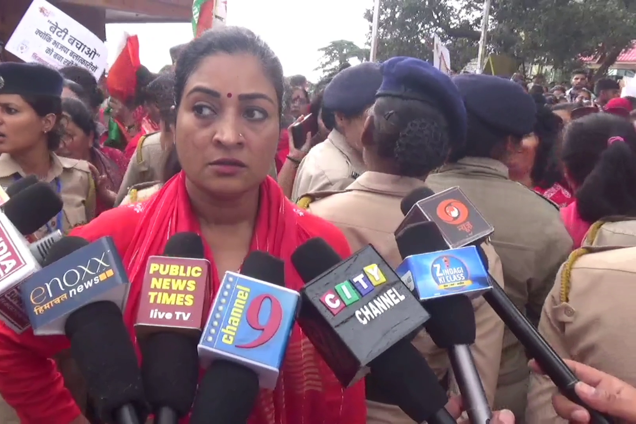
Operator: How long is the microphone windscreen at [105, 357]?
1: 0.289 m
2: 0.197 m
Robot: 2: 0.197 m
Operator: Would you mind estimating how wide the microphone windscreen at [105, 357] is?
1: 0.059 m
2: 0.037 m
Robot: 1: 0.059 m
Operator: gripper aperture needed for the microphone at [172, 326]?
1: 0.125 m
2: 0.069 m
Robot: 2: 0.069 m
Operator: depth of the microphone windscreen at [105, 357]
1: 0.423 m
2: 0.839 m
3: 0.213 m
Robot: 2: 0.839 m
